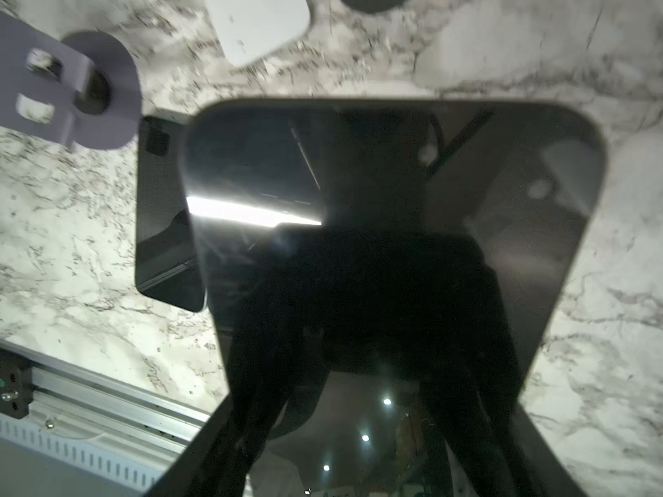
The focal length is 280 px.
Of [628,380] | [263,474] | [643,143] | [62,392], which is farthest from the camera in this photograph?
[62,392]

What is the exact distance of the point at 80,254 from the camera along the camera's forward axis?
10.67 inches

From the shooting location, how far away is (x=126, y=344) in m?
0.286

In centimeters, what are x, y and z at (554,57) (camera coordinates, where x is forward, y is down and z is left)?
(16.6, -11.3, -14.1)

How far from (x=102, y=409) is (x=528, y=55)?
48.3 centimetres

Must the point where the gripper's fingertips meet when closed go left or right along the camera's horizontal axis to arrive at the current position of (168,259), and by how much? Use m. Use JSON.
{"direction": "left", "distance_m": 0.141}

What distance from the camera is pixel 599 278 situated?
0.192 metres

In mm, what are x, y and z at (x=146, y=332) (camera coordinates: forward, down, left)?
(278, 75, 177)

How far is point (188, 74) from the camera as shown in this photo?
211 mm

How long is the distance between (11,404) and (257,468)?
426mm

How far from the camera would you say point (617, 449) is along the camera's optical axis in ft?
0.720

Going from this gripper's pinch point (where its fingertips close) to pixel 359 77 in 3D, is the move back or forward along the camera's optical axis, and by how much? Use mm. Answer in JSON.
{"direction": "forward", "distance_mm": 93}

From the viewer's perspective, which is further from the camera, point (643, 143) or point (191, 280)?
point (191, 280)

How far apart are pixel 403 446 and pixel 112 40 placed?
30.8 centimetres

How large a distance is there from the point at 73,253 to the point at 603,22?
44.3 centimetres

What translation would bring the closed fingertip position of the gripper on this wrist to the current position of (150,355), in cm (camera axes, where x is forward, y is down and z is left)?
(18.8, 5.1, 17.9)

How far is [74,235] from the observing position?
10.51 inches

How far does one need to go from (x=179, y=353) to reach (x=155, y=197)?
0.141 meters

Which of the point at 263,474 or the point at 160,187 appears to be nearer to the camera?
the point at 263,474

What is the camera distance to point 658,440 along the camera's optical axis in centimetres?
21.2

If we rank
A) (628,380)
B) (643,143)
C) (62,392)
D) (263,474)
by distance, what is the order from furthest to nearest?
(62,392) > (628,380) > (643,143) > (263,474)

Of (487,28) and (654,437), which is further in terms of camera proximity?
(654,437)

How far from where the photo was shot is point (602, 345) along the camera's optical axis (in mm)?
202

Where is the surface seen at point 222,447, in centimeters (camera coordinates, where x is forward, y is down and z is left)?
(6.7, 4.3, 2.5)

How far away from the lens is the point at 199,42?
0.204m

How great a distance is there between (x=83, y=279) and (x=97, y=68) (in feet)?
0.584

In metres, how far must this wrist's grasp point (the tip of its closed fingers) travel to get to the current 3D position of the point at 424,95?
0.180
